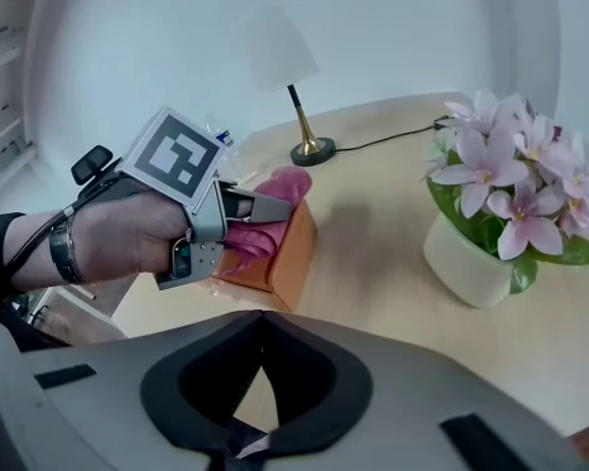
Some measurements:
The photo places the tray at [293, 260] at a depth of 25.5 cm.
Depth comparison of the cloth at [278, 188] and the spot at [320, 83]: the farther is the spot at [320, 83].
The spot at [219, 86] is at a depth of 73.3 cm.
Looking through the camera, the spot at [180, 147] is about 12.3 cm away.
The photo places the spot at [386, 240] at a depth of 28.4 cm.
